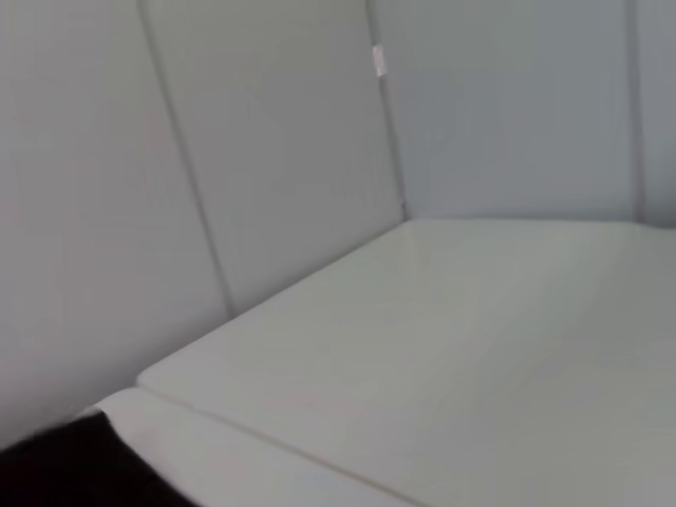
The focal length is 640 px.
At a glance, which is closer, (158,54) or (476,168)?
(158,54)

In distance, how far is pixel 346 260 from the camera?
3.432 ft

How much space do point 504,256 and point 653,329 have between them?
0.945ft

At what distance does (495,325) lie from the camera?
2.359ft

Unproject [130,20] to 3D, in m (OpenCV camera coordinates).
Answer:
(-0.259, -0.285, 0.784)

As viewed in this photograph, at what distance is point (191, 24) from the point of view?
2.738 feet

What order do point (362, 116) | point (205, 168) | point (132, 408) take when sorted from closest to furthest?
point (132, 408), point (205, 168), point (362, 116)

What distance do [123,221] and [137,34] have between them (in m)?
0.23

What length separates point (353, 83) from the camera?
1.03m

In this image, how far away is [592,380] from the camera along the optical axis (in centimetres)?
57.9

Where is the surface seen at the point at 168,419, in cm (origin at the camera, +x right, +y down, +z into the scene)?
(-19.0, 17.7, 69.4)

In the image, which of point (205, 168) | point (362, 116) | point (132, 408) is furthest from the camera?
point (362, 116)

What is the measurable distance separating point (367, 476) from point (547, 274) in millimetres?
406

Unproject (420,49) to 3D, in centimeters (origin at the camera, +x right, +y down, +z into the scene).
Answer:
(11.9, -32.2, 100.4)

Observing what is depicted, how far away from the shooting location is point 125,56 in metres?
0.79

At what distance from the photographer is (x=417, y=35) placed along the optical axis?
1.00 meters

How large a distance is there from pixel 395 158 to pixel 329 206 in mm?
165

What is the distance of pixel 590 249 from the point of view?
857mm

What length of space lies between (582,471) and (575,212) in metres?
0.56

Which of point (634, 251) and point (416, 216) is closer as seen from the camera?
point (634, 251)

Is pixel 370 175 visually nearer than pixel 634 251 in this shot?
No

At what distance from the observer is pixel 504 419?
21.85 inches

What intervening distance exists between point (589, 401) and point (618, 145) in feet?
1.50
